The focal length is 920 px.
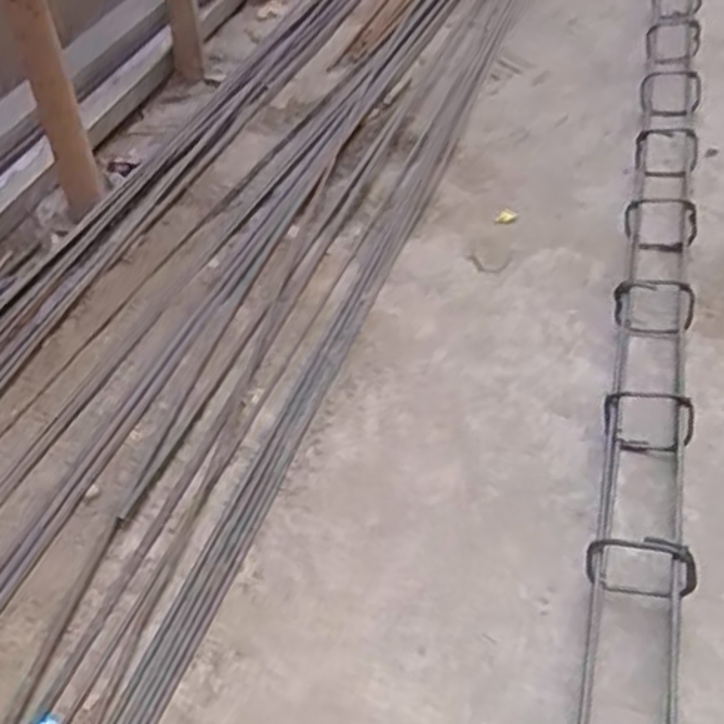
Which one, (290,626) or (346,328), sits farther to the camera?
(346,328)

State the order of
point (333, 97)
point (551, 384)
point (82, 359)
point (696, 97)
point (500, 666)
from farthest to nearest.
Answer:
1. point (333, 97)
2. point (696, 97)
3. point (82, 359)
4. point (551, 384)
5. point (500, 666)

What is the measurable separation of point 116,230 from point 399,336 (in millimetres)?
650

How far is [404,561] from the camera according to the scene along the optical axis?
108.9cm

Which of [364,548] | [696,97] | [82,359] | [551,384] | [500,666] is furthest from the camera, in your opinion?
[696,97]

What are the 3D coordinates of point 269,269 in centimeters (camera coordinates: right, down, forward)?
(-16.4, -16.1, 159.5)

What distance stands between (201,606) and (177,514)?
148 millimetres

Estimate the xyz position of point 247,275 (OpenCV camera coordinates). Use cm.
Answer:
(-20.2, -15.0, 158.3)

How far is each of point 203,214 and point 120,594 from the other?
942mm

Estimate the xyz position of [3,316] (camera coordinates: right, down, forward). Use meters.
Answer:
(-0.626, -0.080, 1.547)

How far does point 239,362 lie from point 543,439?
44.9 cm

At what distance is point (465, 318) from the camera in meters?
1.478

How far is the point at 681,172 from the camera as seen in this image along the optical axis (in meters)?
1.781

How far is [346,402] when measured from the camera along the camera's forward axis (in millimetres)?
1302

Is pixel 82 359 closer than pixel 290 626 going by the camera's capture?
No

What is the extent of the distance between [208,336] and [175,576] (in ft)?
1.568

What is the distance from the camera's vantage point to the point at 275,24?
2617 mm

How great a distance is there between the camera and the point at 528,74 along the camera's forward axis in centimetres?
234.7

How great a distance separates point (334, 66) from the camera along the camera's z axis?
2.377m

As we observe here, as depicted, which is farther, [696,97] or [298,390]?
[696,97]

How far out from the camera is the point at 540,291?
1507 millimetres

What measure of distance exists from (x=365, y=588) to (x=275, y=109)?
4.790ft

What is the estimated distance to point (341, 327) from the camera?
1436 millimetres
